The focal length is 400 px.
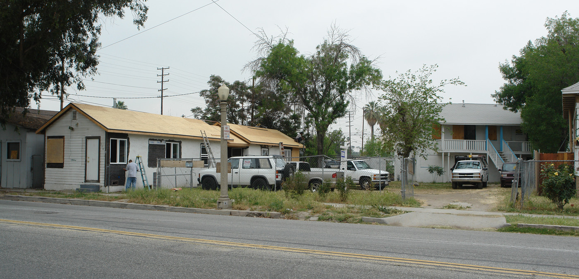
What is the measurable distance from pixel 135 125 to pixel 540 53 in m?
29.4

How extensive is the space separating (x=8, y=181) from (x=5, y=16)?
1019 centimetres

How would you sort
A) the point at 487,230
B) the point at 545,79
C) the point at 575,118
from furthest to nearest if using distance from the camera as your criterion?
the point at 545,79, the point at 575,118, the point at 487,230

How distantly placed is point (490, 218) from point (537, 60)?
75.5 ft

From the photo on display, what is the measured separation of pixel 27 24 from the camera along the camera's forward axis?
65.8 ft

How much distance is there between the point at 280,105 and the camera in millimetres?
35906

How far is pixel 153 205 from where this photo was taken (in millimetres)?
14500

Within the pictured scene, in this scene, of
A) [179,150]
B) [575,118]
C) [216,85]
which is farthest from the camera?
[216,85]

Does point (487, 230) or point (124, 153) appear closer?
point (487, 230)

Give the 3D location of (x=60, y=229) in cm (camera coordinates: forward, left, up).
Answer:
(879, 506, -198)

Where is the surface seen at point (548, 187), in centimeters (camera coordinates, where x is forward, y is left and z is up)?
(1237, -805, -150)

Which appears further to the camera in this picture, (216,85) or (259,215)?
(216,85)

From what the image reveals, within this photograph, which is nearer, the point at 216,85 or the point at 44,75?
the point at 44,75

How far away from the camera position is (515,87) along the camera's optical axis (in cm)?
3441

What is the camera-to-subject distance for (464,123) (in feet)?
109

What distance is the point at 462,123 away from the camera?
33406 mm

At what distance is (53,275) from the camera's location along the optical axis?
5.28 m

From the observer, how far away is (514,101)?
3528 centimetres

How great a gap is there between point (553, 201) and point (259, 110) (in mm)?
27093

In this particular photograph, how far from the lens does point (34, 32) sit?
19219 millimetres

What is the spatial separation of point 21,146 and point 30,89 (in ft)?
10.6

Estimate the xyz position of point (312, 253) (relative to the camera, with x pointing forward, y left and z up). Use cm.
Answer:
(662, -38, -191)

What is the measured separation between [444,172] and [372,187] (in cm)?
1899
